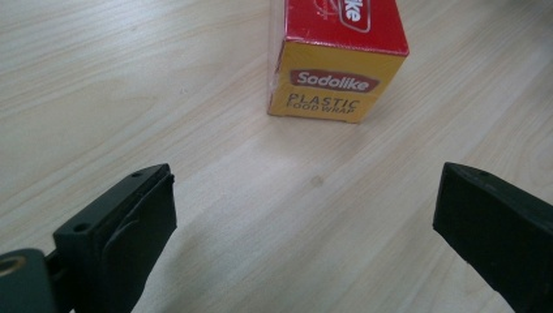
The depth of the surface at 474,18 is 222 mm.
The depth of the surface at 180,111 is 147 mm.
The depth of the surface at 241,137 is 146 mm.
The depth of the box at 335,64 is 120 mm.
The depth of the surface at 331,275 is 122 mm.
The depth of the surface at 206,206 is 127 mm.
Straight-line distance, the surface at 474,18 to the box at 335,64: 181 mm.
